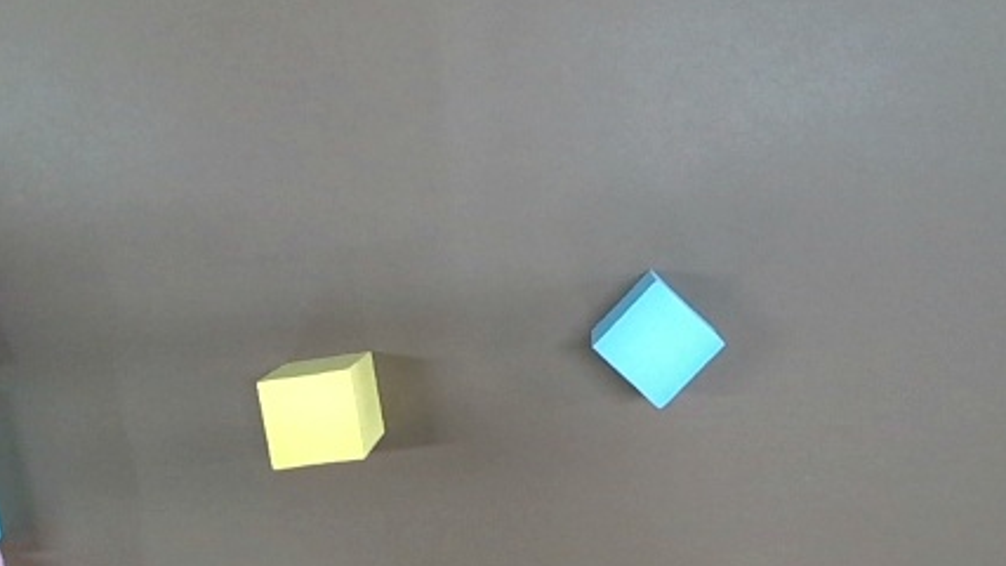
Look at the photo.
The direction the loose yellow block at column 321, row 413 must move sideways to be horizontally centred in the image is right.
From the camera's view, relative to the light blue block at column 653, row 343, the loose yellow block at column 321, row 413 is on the left.
